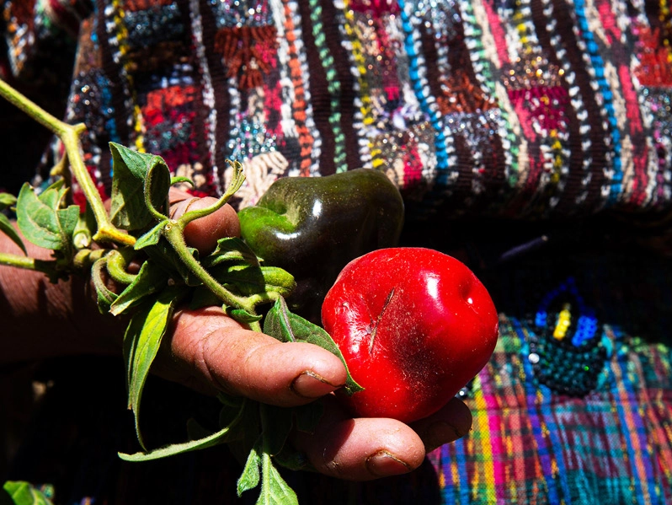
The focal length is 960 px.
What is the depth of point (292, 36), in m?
0.357
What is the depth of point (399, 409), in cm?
26.9
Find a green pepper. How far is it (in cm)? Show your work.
Position in the image: (322, 228)
Edge pixels: (261, 256), (399, 192)
Span in pixels = sqrt((399 - 261)^2 + (256 - 192)^2) = 152 px
Actual span ≈ 4.7 cm
Depth = focal length * actual span / span in pixels = 960 * 4.7 / 152 = 29.7 cm
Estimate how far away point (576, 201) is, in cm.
37.7
